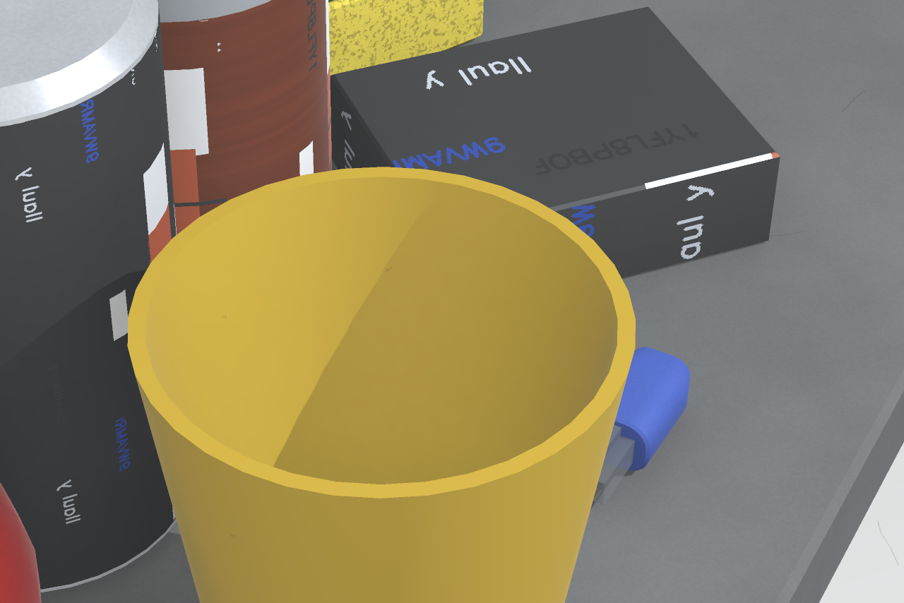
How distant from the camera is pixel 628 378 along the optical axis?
1.590ft

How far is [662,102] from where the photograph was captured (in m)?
0.54

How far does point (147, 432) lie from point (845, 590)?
101.3 centimetres

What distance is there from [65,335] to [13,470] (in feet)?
0.11

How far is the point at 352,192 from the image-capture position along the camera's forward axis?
15.95 inches

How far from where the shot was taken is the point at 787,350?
0.51 m

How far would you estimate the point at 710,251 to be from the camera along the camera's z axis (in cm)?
53.8

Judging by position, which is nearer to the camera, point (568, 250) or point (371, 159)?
point (568, 250)

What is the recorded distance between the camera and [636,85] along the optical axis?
54.7cm

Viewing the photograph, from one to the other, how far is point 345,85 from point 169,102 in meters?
0.08

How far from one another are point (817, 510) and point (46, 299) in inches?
6.79

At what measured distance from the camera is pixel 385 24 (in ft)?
1.91

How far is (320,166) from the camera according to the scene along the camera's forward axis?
0.51m

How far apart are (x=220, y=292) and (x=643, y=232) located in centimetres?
15.2

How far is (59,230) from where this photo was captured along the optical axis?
1.291 ft

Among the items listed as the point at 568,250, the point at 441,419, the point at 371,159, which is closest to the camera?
the point at 568,250

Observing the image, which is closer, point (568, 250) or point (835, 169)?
point (568, 250)

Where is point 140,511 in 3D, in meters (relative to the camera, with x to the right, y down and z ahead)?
(-0.062, 0.042, 0.448)

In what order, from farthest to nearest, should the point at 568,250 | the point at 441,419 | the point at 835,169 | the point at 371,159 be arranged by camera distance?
the point at 835,169 > the point at 371,159 > the point at 441,419 > the point at 568,250

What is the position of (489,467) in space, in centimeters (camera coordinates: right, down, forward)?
(0.6, 2.6, 34.7)

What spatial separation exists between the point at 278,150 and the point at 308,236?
8.9 cm

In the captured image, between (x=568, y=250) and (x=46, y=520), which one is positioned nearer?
(x=568, y=250)

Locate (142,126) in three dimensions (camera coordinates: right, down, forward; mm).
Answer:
(-55, -31, 399)
